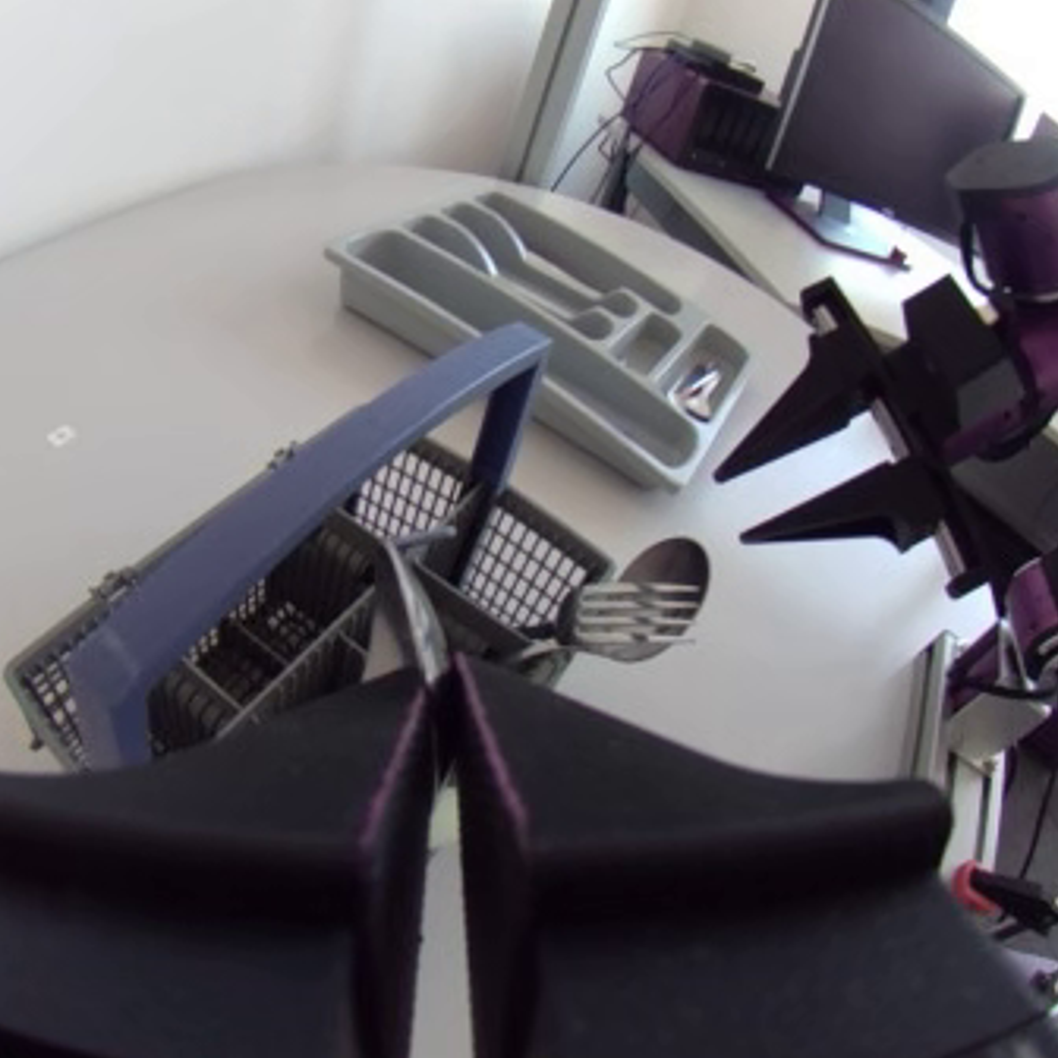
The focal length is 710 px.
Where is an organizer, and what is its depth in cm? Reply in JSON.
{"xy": [631, 376], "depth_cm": 57.5}
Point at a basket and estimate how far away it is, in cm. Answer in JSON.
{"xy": [237, 665], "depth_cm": 33.2}
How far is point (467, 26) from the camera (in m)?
1.011
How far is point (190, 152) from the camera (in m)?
0.732
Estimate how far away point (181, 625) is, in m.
0.147
